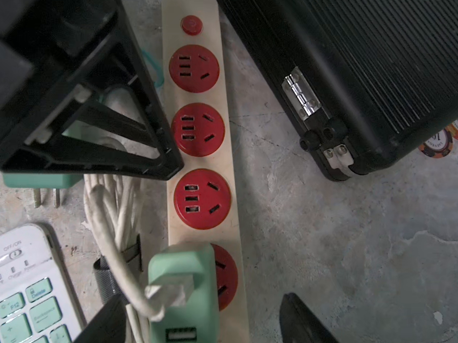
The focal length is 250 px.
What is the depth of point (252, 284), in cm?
17.9
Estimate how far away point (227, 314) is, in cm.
14.4
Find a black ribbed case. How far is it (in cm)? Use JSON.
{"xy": [384, 41], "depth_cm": 17.1}
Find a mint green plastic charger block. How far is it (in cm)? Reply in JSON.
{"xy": [185, 334], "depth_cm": 9.4}
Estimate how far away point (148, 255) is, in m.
0.173
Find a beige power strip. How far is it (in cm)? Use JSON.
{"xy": [180, 3], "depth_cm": 19.5}
